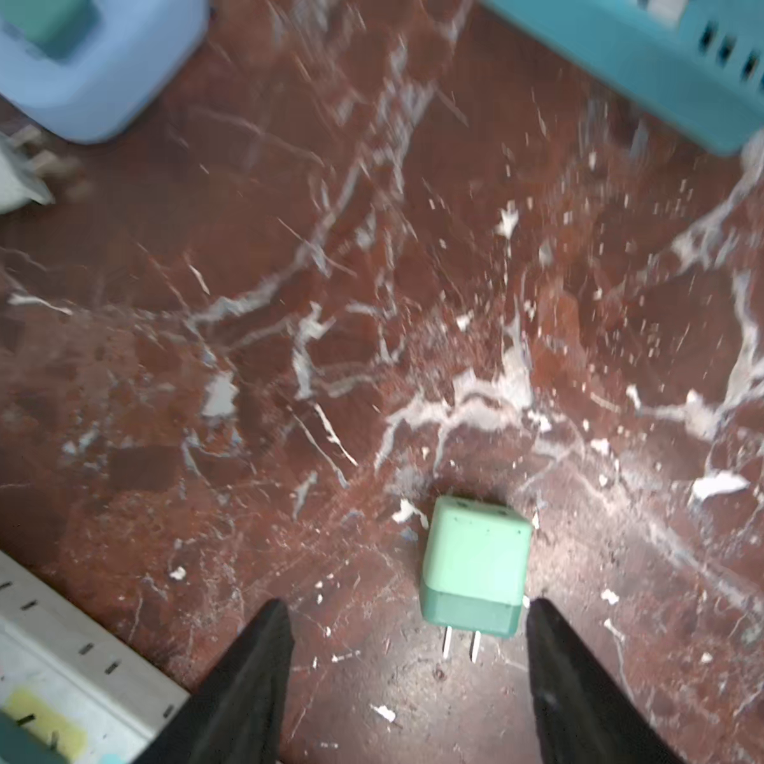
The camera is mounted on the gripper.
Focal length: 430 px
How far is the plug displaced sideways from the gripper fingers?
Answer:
2.9 centimeters to the right
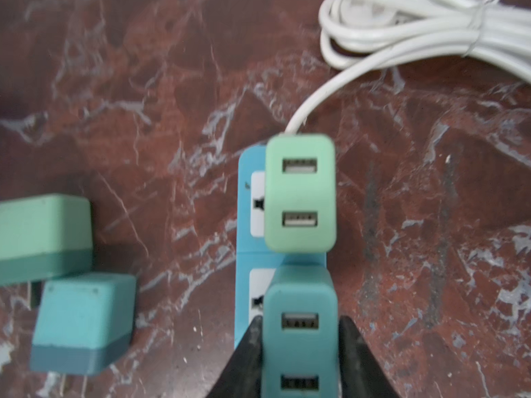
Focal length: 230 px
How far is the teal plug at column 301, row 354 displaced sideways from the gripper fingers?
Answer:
0.2 centimeters to the right
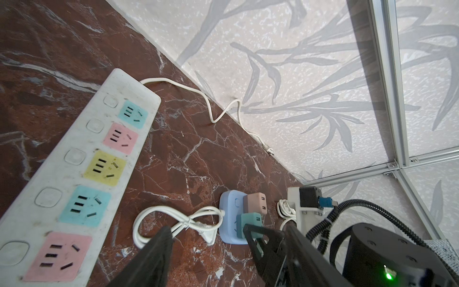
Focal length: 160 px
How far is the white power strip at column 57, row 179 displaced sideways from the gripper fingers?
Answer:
17.1 centimeters to the left
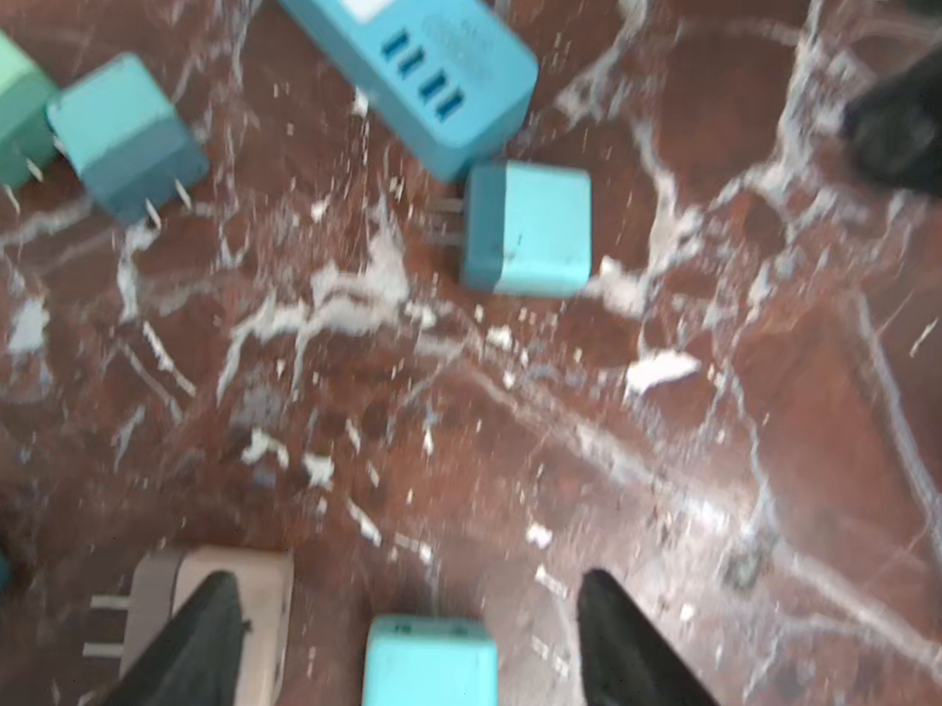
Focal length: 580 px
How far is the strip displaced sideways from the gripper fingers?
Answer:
2.8 centimeters to the right
